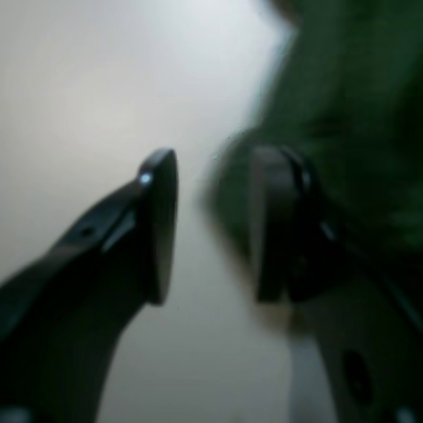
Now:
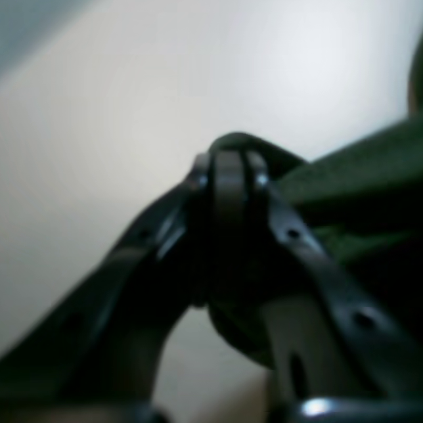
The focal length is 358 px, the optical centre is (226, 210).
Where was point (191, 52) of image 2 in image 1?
[28, 17]
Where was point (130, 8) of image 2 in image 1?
out of view
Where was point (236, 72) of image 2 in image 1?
[77, 23]
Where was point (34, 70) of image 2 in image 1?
out of view
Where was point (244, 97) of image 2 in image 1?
[90, 46]
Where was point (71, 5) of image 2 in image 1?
out of view
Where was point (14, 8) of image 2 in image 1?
out of view
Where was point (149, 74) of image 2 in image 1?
out of view
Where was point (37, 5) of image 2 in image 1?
out of view
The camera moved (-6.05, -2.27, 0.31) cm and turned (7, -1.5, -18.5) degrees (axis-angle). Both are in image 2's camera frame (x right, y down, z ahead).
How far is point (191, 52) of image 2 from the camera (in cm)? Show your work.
Same point in image 1: (28, 17)
Lens distortion: small
With the camera's turn undone = (28, 17) rotated by (-7, 1.5, 18.5) degrees = (111, 25)
Disparity in x = 111 − 191 = -80 px
Pixels from centre = 111 − 226 = -115 px
Depth = (focal length × move right − pixels from centre × move ahead) ÷ disparity = (358 × (-6.05) − (-115) × 0.31) ÷ (-80) = (-2165.9 − (-35.65)) ÷ (-80) = -2130.25 ÷ (-80) = 26.6 cm
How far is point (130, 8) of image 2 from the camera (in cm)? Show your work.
Same point in image 1: out of view, so can't triangulate
Depth ≈ 29.2 cm
